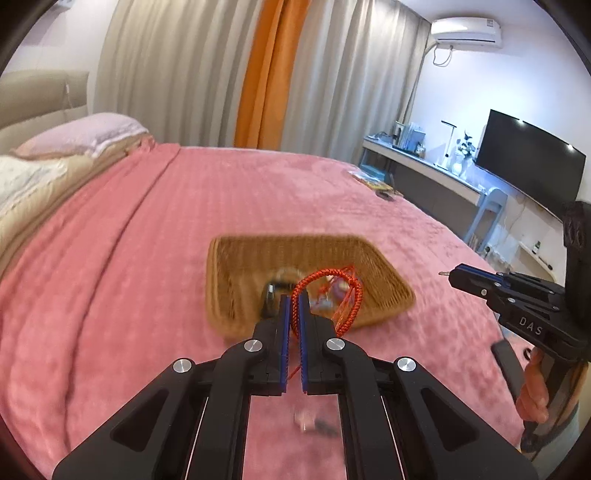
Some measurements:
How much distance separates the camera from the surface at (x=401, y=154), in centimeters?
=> The range from the camera to the surface at (x=401, y=154) is 162.5 centimeters.
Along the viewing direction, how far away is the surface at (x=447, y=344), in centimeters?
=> In this image, the depth of the surface at (x=447, y=344) is roughly 29.6 centimeters.
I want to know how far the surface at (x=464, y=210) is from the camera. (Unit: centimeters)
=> The surface at (x=464, y=210) has a depth from the camera of 142.4 centimeters.
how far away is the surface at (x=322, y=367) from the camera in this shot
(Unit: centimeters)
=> Along the camera's viewing axis, the surface at (x=322, y=367) is 7.3 centimeters out.
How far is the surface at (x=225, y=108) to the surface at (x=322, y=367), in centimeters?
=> Taking depth into account, the surface at (x=225, y=108) and the surface at (x=322, y=367) are 197.2 centimeters apart.
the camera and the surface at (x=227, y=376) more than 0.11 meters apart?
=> No
